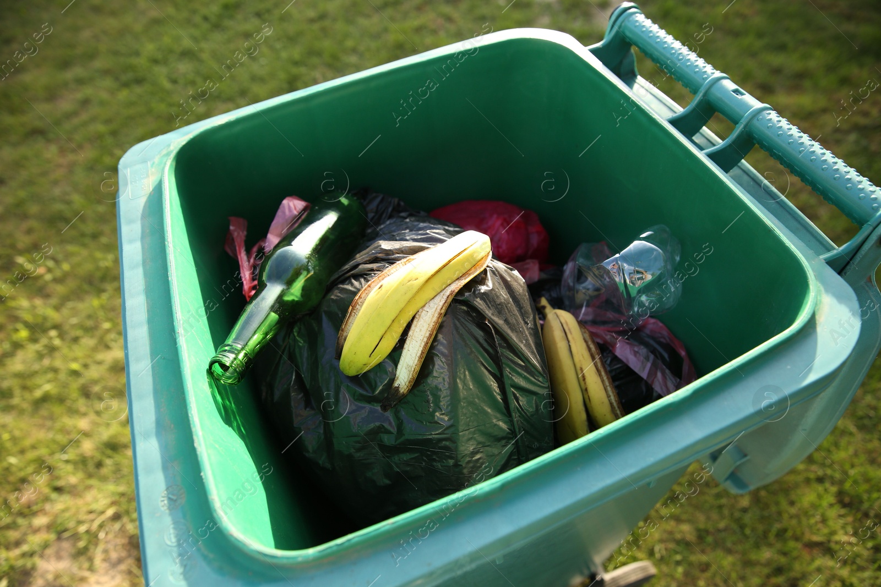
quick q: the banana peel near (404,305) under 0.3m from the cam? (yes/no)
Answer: no
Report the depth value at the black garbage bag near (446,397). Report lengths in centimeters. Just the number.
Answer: 68.5
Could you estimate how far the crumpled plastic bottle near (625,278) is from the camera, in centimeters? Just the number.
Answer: 84.3
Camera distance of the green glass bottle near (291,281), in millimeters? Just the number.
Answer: 775
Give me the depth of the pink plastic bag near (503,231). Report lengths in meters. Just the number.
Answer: 0.965
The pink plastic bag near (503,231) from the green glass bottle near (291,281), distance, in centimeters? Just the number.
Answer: 30.9
